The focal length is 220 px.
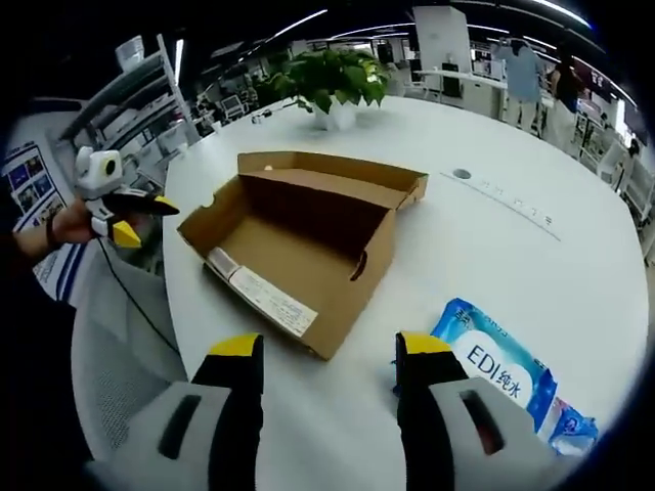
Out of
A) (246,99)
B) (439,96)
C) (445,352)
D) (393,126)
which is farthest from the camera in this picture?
(246,99)

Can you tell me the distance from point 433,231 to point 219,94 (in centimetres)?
626.1

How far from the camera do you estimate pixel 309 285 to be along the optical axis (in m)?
0.271

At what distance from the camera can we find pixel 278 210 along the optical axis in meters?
0.357

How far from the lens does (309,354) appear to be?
0.702ft

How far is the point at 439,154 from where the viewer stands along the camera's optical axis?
43.0 cm

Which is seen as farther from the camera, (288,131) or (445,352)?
(288,131)

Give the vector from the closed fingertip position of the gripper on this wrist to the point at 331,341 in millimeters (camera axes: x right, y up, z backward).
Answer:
(-9, -36, -55)

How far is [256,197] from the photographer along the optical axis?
0.372 m

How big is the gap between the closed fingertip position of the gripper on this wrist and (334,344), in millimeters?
78

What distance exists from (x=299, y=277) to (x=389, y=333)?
0.137m

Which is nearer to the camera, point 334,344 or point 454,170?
point 334,344

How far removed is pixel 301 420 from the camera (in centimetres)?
16.3

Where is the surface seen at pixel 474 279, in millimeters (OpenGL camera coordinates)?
(184, -48, -225)

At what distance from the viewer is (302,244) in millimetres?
322

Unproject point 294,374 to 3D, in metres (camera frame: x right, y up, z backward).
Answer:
(-0.037, -0.145, -0.201)

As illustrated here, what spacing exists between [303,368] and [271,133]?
856 mm

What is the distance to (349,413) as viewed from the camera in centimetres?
16.2

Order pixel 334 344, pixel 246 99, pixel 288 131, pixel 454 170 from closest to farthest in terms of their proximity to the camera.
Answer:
pixel 334 344 → pixel 454 170 → pixel 288 131 → pixel 246 99

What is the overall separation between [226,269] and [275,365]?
15.0 centimetres

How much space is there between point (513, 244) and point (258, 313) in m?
0.382

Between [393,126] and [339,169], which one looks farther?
[393,126]

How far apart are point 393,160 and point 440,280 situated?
31.0 centimetres

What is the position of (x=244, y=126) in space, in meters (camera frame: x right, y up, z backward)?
(-0.509, 0.697, -1.097)

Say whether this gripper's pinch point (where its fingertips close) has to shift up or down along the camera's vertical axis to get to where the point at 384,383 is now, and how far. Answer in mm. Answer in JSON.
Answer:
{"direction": "down", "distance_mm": 86}

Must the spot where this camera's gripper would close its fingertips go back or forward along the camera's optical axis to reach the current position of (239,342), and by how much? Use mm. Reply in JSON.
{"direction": "back", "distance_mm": 36}

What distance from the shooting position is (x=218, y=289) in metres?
0.301
